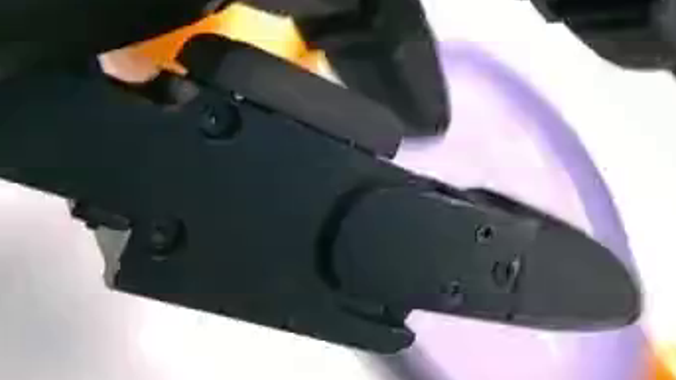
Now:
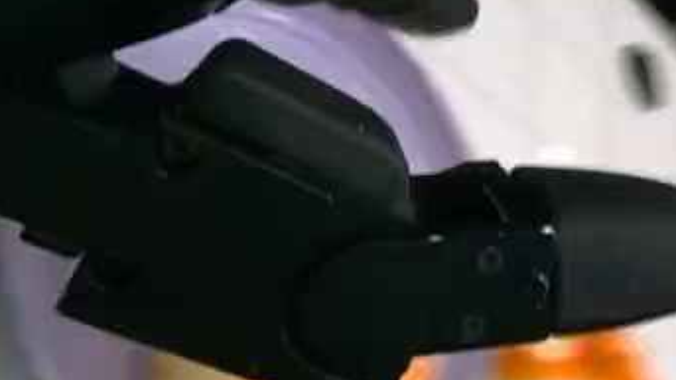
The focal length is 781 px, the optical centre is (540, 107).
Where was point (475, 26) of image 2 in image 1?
[606, 136]
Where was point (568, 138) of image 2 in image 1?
out of view
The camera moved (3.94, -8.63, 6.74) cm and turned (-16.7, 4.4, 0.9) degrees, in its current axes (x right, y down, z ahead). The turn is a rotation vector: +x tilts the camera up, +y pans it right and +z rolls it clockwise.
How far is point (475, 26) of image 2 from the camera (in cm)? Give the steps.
Match in image 1: (606, 136)
Lens distortion: small
Corrected for the turn = (606, 136) rotated by (16.7, -4.4, -0.9) degrees = (545, -96)
Disparity in y = -96 - 26 = -122 px
Pixels from centre = -96 - 107 = -203 px
Depth = (focal length × move down - pixels from centre × move ahead) / disparity = (781 × (-8.63) - (-203) × 6.74) / (-122) = (-6740.03 - (-1368.22)) / (-122) = -5371.81 / (-122) = 44.0 cm
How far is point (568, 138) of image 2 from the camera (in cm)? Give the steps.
Match in image 1: out of view, so can't triangulate
Estimated depth ≈ 47.2 cm
